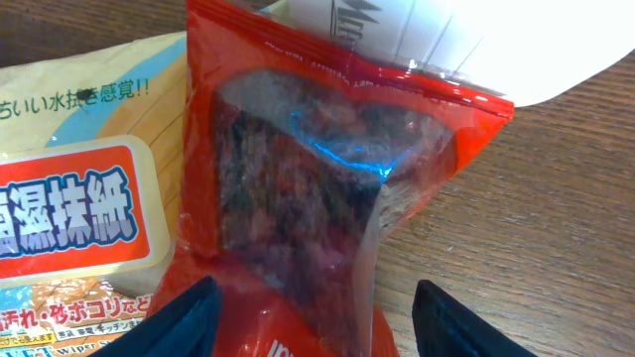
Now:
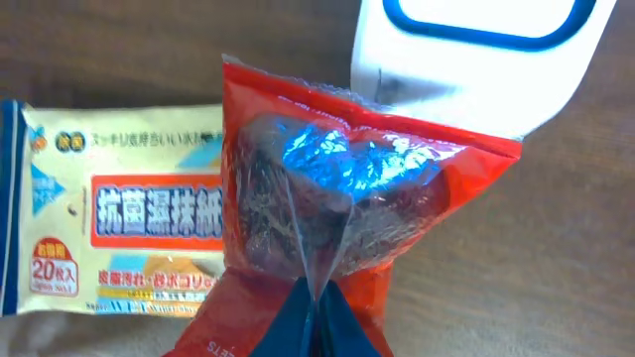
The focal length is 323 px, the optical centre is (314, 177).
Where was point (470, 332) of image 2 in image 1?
out of view
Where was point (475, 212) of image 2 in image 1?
[465, 213]
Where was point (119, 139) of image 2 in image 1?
out of view
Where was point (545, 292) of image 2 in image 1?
[550, 317]
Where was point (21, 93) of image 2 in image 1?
out of view
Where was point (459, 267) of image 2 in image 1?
[441, 284]
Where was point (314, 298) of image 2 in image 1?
on the gripper
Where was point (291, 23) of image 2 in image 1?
out of view
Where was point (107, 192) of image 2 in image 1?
out of view
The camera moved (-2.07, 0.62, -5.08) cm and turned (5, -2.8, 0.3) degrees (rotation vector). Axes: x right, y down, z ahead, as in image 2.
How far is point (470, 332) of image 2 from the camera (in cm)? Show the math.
In image 1: out of view, so can't triangulate
Depth ≈ 17.7 cm
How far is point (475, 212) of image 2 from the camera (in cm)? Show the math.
In image 1: (465, 213)
Lens distortion: small
With the camera's turn undone = (465, 213) rotated by (-5, 2.8, -0.3) degrees = (487, 242)
Parallax in y = 242 − 212 = 30 px
Pixels from centre = 242 − 177 = 65 px
Depth = (focal length × move down − pixels from centre × move ahead) ÷ parallax = (323 × 0.62 − 65 × (-5.08)) ÷ 30 = (200.26 − (-330.2)) ÷ 30 = 530.46 ÷ 30 = 17.7 cm
